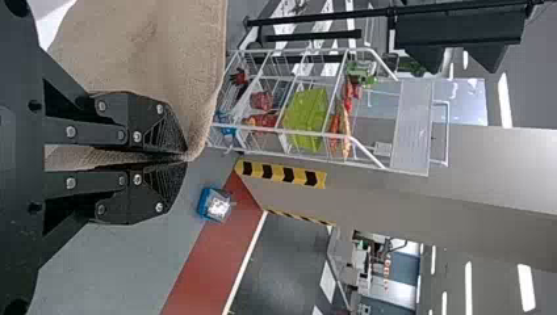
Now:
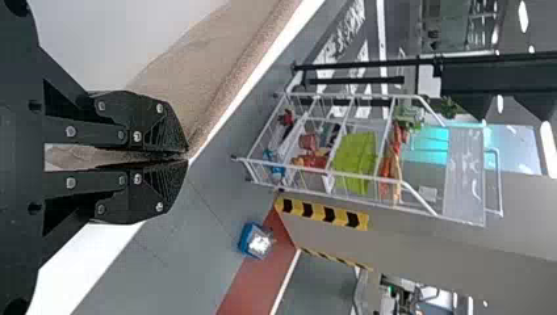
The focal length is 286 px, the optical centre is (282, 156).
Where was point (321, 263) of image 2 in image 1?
[289, 222]
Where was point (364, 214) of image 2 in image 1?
[322, 172]
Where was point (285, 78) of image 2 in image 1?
[238, 34]
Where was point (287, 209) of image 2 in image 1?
[247, 171]
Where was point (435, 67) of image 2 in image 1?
[389, 18]
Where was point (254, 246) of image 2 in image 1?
[213, 209]
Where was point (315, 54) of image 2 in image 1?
[273, 8]
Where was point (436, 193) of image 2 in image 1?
[391, 148]
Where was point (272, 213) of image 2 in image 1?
[233, 176]
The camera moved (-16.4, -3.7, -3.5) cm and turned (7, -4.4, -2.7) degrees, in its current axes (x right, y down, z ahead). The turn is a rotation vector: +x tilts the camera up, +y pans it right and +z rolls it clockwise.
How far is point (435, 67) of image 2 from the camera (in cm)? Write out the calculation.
In image 1: (389, 18)
Lens distortion: small
Without the rotation = (389, 18) rotated by (-7, 4.4, 2.7) degrees = (414, 61)
Parallax in x = 414 - 435 = -21 px
Pixels from centre = 414 - 282 = 132 px
Depth = (focal length * move right - pixels from centre * move ahead) / parallax = (286 * (-16.4) - 132 * (-3.5)) / (-21) = (-4690.4 - (-462)) / (-21) = -4228.4 / (-21) = 201.4 cm
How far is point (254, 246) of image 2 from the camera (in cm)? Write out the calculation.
In image 1: (213, 209)
Lens distortion: small
Without the rotation = (213, 209) rotated by (-7, 4.4, 2.7) degrees = (231, 242)
Parallax in x = 231 - 254 = -23 px
Pixels from centre = 231 - 282 = -51 px
Depth = (focal length * move right - pixels from centre * move ahead) / parallax = (286 * (-16.4) - (-51) * (-3.5)) / (-23) = (-4690.4 - 178.5) / (-23) = -4868.9 / (-23) = 211.7 cm
